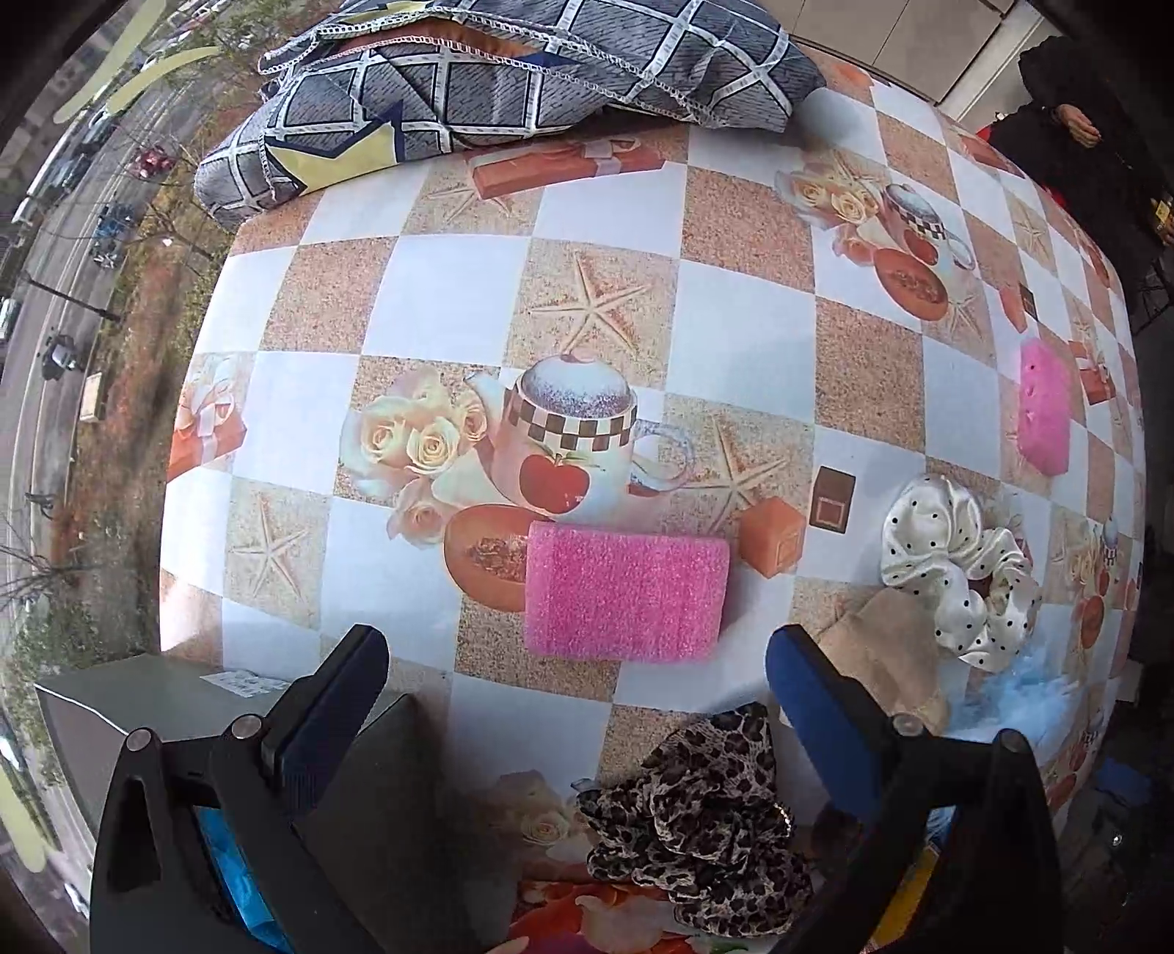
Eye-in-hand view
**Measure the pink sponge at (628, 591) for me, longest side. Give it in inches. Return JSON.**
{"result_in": 2.6}

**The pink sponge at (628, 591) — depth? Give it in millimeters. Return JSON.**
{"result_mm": 147}

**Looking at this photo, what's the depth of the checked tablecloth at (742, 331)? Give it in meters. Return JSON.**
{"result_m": 0.170}

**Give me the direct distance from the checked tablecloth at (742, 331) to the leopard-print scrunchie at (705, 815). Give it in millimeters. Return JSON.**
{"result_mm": 192}

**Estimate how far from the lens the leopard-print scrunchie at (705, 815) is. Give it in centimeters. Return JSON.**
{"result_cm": 13.2}

